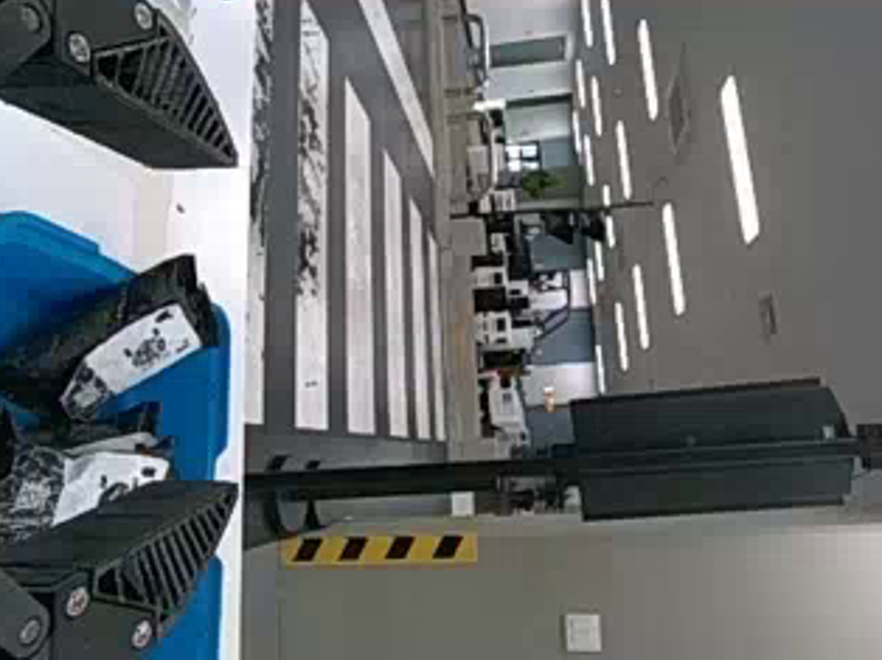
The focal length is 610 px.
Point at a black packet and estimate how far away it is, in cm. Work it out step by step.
Position in the image: (43, 374)
Opposite edges: (82, 313), (124, 389)
Span in the image = √((124 − 82)² + (389 − 313)²) = 87 px
True span ≈ 5.9 cm
Depth = focal length × true span / span in the image = 610 × 5.9 / 87 = 41.4 cm
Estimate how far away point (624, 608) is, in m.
2.21
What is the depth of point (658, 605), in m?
2.19
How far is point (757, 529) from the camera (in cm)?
225.2
